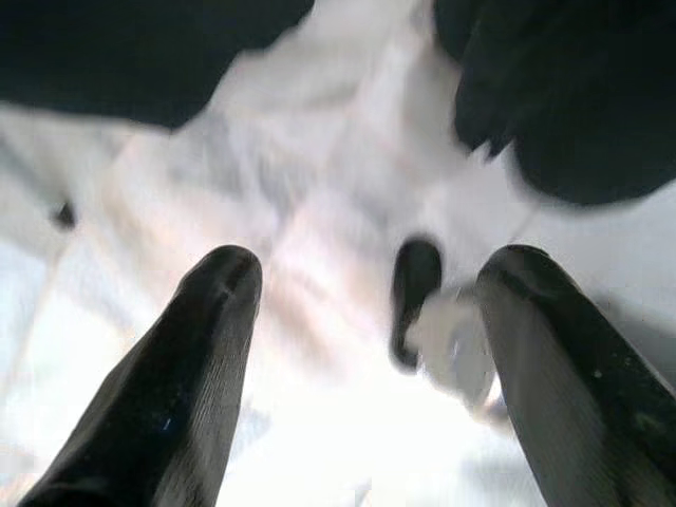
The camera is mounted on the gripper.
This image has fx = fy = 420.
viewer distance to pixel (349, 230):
61 cm
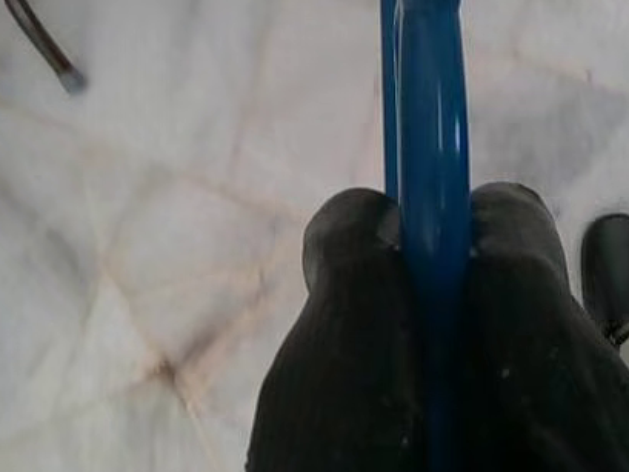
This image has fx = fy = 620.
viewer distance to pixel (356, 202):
9 cm
